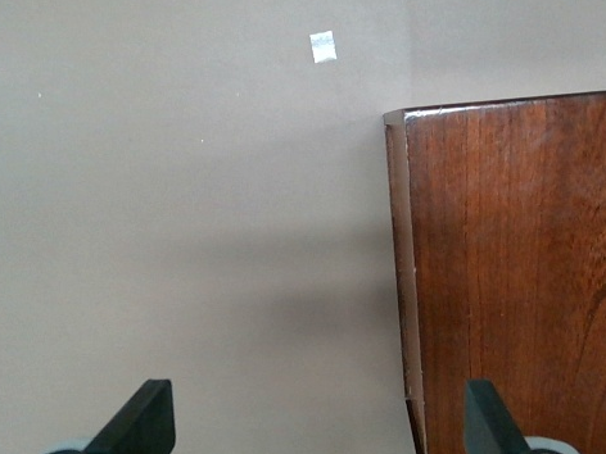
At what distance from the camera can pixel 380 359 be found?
22.79 inches

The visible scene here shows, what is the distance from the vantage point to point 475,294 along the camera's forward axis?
1.133 feet

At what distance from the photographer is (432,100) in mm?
519

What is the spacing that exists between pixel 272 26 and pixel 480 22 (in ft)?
0.710

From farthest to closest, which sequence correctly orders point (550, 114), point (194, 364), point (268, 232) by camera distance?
point (194, 364)
point (268, 232)
point (550, 114)

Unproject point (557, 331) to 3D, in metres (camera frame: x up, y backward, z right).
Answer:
(-0.076, -0.347, 0.184)

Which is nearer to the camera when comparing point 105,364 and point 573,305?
point 573,305

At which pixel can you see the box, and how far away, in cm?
[579,289], 34.0 cm

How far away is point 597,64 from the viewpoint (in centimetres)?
49.8

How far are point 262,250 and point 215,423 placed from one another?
0.733 ft

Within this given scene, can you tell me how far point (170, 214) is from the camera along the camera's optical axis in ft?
1.851

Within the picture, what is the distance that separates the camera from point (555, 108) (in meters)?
0.316

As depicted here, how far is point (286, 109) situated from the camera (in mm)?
532

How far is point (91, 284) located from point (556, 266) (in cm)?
49.0

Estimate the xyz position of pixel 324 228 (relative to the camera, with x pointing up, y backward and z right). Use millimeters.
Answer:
(-2, -554, 24)

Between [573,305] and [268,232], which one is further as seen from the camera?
[268,232]

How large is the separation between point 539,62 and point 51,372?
65.6 cm

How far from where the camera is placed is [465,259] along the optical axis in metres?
0.341
